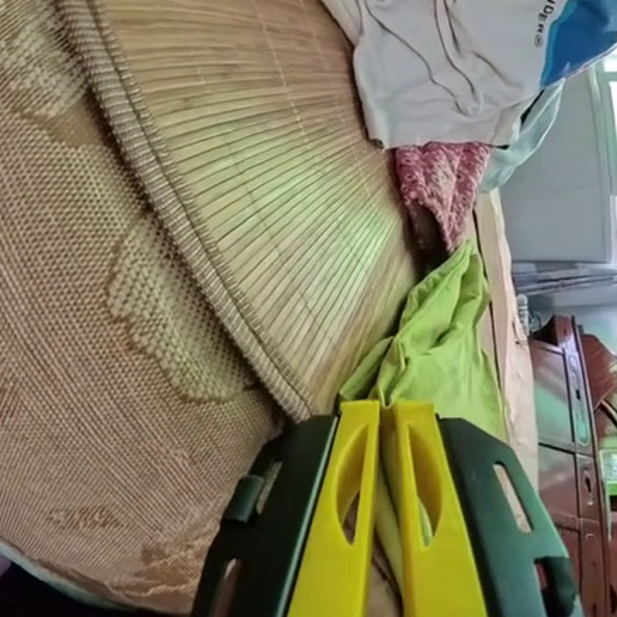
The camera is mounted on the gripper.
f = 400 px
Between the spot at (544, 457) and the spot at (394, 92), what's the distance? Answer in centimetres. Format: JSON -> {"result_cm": 164.7}
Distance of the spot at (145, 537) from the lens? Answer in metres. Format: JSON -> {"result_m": 0.150}
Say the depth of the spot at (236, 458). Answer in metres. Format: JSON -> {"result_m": 0.159}
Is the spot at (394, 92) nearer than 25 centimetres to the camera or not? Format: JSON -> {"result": false}
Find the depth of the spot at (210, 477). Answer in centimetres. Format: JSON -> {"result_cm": 15.4}
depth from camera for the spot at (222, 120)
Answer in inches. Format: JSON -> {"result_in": 6.7}
